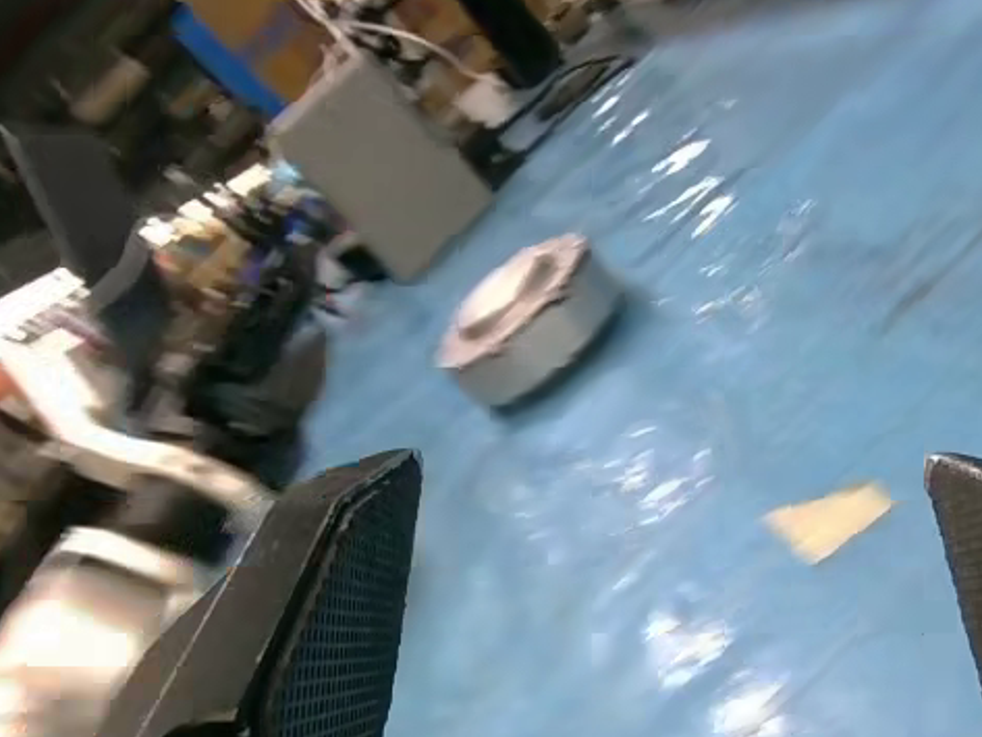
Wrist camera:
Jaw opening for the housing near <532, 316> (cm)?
I'd put it at 8.5 cm.
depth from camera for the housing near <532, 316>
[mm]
About 360 mm.
